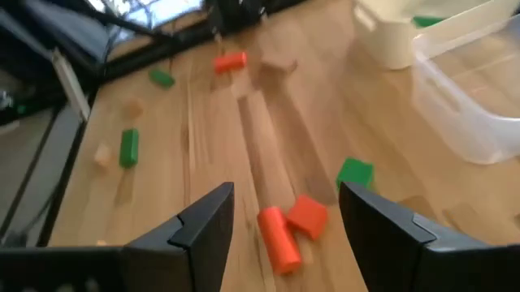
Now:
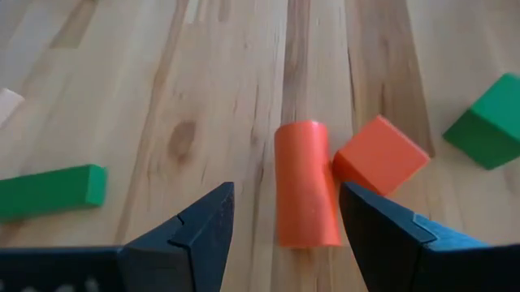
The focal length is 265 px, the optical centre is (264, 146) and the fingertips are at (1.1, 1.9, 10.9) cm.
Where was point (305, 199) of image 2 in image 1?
[278, 245]
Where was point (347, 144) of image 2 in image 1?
[290, 214]
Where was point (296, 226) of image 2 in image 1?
[278, 260]
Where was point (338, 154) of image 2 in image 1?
[288, 219]
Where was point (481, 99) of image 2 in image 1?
[341, 173]
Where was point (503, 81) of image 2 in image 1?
[349, 162]
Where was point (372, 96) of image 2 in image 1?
[302, 187]
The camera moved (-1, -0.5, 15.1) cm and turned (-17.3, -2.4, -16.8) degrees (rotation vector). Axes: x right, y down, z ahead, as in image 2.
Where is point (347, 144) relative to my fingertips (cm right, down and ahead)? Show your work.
Match in image 1: (290, 214)
Lens distortion: small
Corrected for the turn = (290, 214) rotated by (17.3, 2.4, 16.8) degrees = (291, 140)
Parallax in x = 291 - 347 = -56 px
Pixels from centre = 291 - 264 = 27 px
Depth = (focal length × move right - pixels from centre × move ahead) / parallax = (265 × (-1) - 27 × 15.1) / (-56) = (-265 - 407.7) / (-56) = -672.7 / (-56) = 12.0 cm
Right of the camera = (x - centre x) × depth / focal length = (347 - 264) × 12.0 / 265 = 3.8 cm
Down from the camera = (y - centre y) × depth / focal length = (144 - 146) × 12.0 / 265 = -0.1 cm
Offset = (right, down, depth) - fingertips = (3.8, -0.1, 12.0) - (1.1, 1.9, 10.9) = (2.7, -2.0, 1.1) cm
Is that point where the fingertips would close? no
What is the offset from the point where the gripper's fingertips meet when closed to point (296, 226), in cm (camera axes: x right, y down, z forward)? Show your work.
Match in image 1: (278, 260)
Lens distortion: small
Corrected for the turn = (278, 260) rotated by (17.3, 2.4, 16.8) degrees = (268, 176)
Parallax in y = 176 - 226 = -50 px
Pixels from centre = 176 - 146 = 30 px
Depth = (focal length × move down - pixels from centre × move ahead) / parallax = (265 × (-0.5) - 30 × 15.1) / (-50) = (-132.5 - 453) / (-50) = -585.5 / (-50) = 11.7 cm
Right of the camera = (x - centre x) × depth / focal length = (296 - 264) × 11.7 / 265 = 1.4 cm
Down from the camera = (y - centre y) × depth / focal length = (226 - 146) × 11.7 / 265 = 3.5 cm
Offset = (right, down, depth) - fingertips = (1.4, 3.5, 11.7) - (1.1, 1.9, 10.9) = (0.3, 1.6, 0.8) cm
Is that point where the fingertips would close? no
